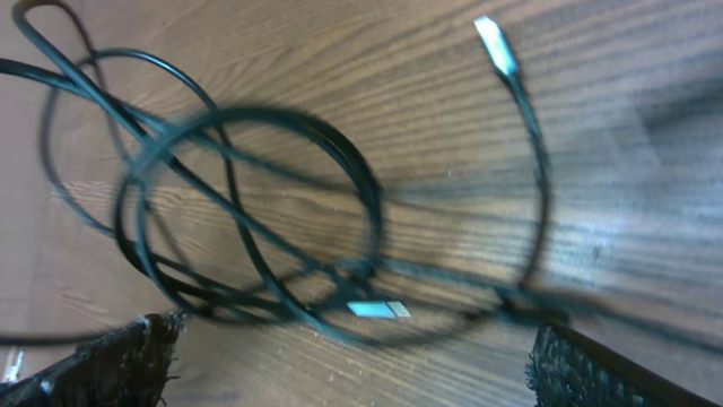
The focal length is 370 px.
- Is the point at x=332, y=189 nearer than 20 in to the camera or not? True or false?
- True
- Give me the depth of the point at x=55, y=331.
- 22.6 in
- From the camera's point of view, is the point at x=582, y=270 or the point at x=270, y=197 farther away?
- The point at x=270, y=197
- Judging from the image, how far is the point at x=270, y=197 from the point at x=332, y=189?
- 2.6 in
